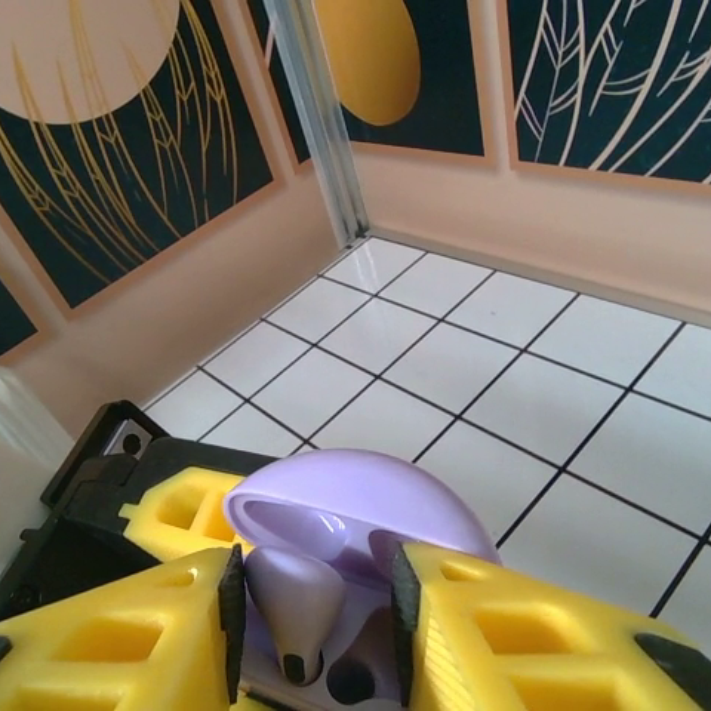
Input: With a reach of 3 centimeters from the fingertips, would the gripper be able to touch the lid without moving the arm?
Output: yes
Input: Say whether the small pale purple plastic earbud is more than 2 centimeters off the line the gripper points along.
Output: no
